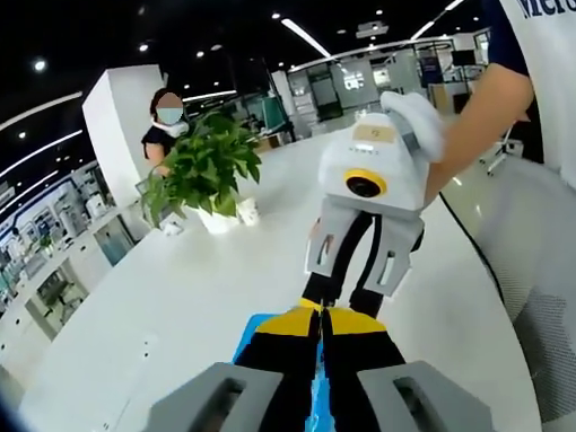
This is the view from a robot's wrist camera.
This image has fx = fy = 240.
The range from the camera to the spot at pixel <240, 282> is four hundred seventy-nine millimetres.
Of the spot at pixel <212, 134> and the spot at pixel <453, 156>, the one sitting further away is the spot at pixel <212, 134>.
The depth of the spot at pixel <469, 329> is two hundred six millimetres.
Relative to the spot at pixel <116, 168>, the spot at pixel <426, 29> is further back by one thousand three millimetres.
